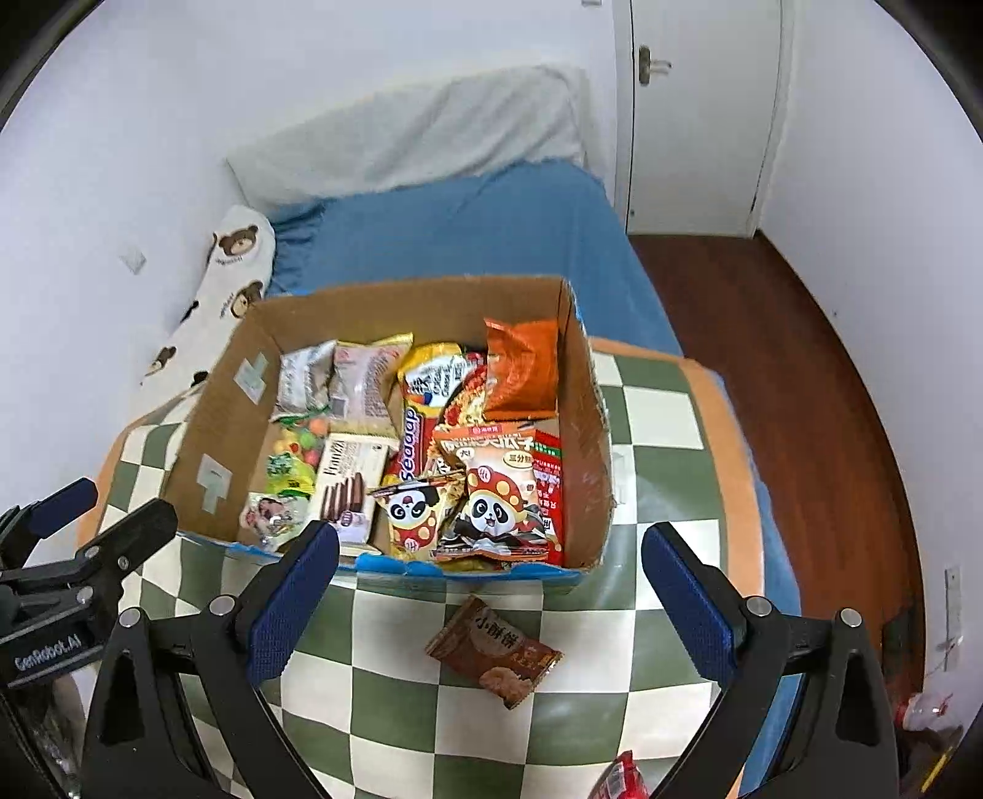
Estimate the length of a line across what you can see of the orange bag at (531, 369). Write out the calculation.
Actual size ≈ 6.2 cm
Opposite edges: (486, 369), (558, 370)
Size in pixels = √((558 − 486)² + (370 − 369)²) = 72 px
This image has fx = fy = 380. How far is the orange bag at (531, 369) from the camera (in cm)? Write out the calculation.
Distance = focal length × actual size ÷ size in pixels = 380 × 6.2 ÷ 72 = 32.7 cm
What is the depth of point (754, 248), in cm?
151.5
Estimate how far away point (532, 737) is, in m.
0.216
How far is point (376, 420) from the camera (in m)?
0.333
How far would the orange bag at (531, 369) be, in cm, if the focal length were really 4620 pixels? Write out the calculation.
Distance = focal length × actual size ÷ size in pixels = 4620 × 6.2 ÷ 72 = 397.8 cm
